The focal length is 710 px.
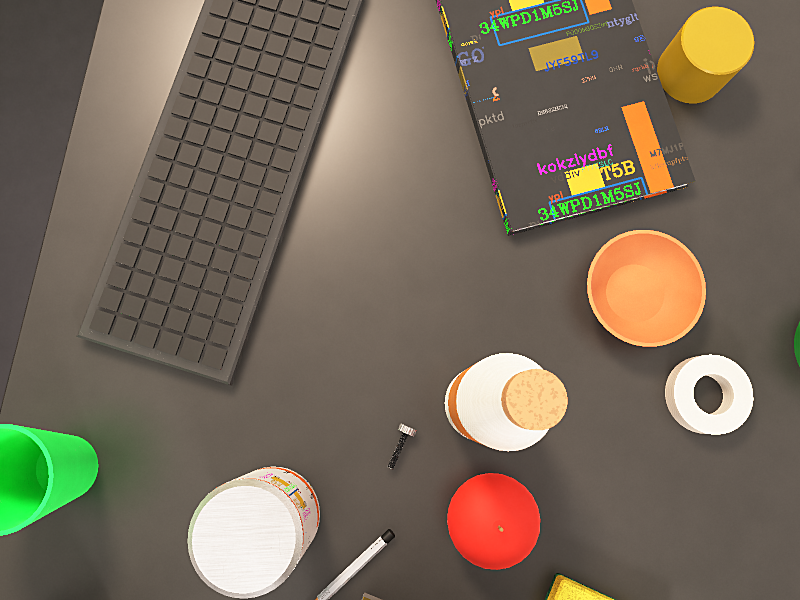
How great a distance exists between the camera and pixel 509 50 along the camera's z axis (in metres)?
0.605

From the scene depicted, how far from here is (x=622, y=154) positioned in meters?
0.591

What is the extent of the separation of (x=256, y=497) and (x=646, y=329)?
33.1 cm

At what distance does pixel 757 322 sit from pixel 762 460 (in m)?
0.111

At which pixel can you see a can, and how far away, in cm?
[253,531], 45.4 cm

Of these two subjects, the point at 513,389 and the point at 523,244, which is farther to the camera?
the point at 523,244

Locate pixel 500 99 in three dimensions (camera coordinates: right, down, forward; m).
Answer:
(0.085, -0.169, 0.598)

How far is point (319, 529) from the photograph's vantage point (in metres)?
0.560

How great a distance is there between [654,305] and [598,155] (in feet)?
0.434

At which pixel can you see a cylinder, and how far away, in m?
(705,54), 0.562 m

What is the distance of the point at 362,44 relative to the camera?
2.043 ft

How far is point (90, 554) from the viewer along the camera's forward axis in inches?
21.91

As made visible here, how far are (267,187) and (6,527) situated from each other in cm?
30.9

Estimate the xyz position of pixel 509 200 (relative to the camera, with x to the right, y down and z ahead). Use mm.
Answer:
(90, -82, 585)

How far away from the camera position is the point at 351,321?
0.585m

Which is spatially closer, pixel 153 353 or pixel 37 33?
pixel 153 353

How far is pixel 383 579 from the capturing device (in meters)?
0.554

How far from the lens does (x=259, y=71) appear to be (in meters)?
0.601
